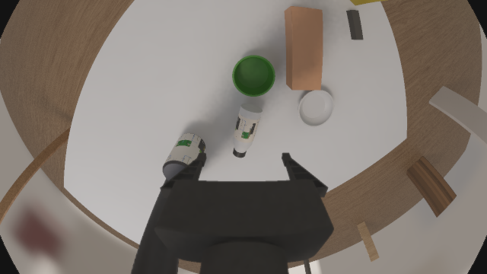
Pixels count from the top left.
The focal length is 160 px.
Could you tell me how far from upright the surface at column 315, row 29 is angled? 90°
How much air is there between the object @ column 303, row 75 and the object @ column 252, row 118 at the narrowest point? 2.8 in
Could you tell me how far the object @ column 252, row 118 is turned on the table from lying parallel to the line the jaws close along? 76°
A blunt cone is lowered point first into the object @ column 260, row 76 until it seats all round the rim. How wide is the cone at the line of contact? 2.8 in
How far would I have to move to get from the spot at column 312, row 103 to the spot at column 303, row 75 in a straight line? 3.6 in
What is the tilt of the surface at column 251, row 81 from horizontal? 0°
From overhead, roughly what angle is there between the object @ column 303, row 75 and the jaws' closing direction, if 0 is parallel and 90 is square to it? 86°
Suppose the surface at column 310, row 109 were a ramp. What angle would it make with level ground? 0°
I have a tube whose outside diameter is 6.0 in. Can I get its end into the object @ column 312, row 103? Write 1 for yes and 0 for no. 0
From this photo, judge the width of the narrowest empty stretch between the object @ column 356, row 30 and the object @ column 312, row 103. 5.4 in
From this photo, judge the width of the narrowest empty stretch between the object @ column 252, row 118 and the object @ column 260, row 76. 1.1 in
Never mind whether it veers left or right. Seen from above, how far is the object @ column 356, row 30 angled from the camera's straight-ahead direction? 15°
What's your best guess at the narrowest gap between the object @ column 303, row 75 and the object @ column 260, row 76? 1.2 in
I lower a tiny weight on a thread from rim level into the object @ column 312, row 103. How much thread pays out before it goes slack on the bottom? 0.6 in
